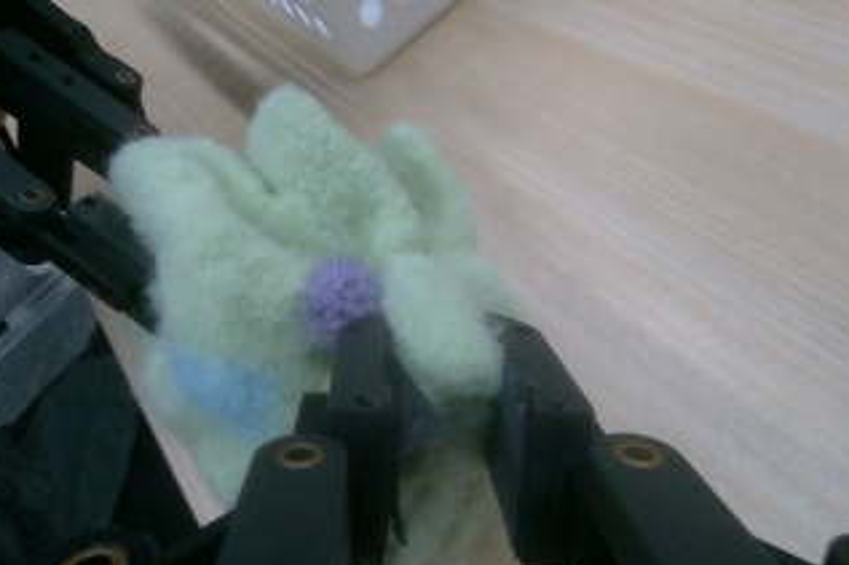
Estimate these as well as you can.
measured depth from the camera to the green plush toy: 10 cm
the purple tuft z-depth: 9 cm
